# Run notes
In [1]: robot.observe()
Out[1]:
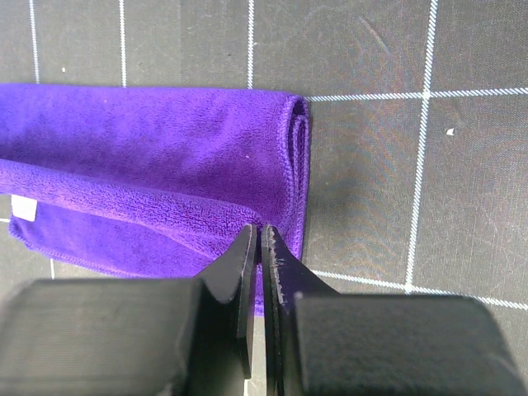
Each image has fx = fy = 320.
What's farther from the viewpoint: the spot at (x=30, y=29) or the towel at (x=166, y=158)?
the spot at (x=30, y=29)

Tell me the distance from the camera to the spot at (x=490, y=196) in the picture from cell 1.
166 millimeters

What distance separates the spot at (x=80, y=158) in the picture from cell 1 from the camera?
254 millimeters

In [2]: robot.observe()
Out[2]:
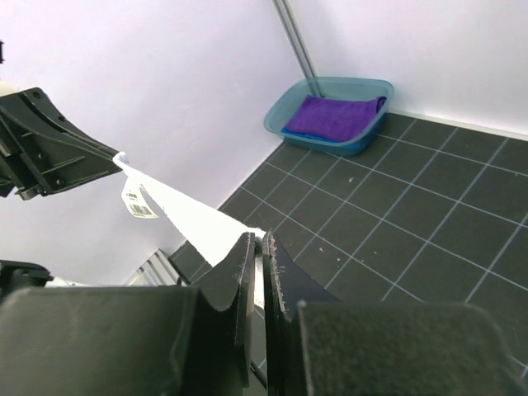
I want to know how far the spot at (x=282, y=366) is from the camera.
56 millimeters

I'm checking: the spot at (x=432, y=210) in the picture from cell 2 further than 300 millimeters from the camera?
yes

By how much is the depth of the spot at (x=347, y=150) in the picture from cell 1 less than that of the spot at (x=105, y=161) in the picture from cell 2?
127 millimeters

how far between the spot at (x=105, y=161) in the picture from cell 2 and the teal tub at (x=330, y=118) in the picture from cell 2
722 millimeters

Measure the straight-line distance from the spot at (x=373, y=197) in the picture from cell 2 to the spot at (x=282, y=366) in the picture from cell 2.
734 millimeters

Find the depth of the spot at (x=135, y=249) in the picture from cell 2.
929 millimeters

